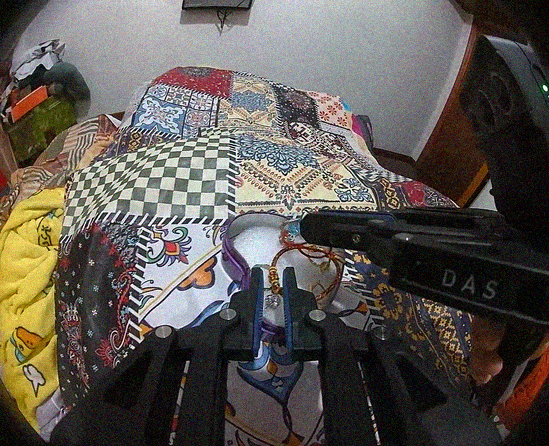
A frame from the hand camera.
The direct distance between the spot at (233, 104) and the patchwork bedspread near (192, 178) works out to 42 centimeters.
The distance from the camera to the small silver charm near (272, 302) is 13 centimeters.
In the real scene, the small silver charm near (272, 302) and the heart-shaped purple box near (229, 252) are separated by 5 centimeters, point to point.
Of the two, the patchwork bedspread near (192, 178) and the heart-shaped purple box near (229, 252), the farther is the patchwork bedspread.
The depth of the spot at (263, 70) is 111 centimeters.
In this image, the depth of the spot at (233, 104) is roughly 52 centimeters.
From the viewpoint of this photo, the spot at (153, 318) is 12 centimeters away.
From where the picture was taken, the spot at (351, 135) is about 65 centimeters away.
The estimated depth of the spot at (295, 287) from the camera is 10 centimeters.
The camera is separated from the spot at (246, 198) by 22 centimeters.
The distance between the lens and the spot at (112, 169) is 21 centimeters.
